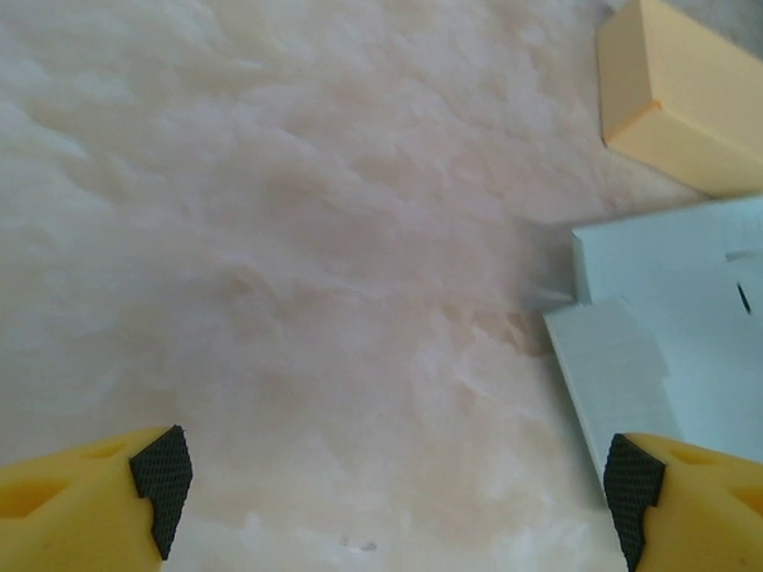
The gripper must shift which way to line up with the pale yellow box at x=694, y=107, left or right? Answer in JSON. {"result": "right"}
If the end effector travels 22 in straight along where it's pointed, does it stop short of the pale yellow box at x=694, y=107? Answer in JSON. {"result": false}
